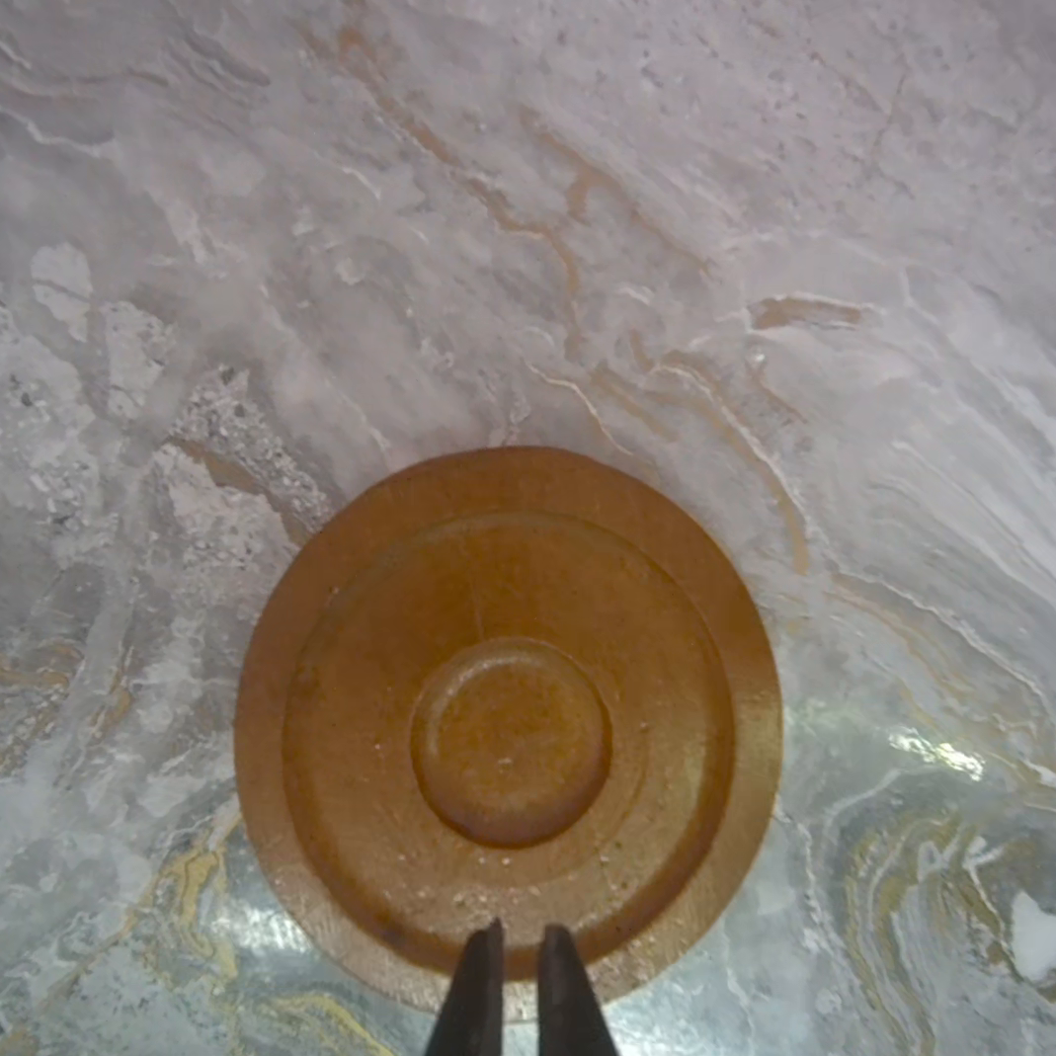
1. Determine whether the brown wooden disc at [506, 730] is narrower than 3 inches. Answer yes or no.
No
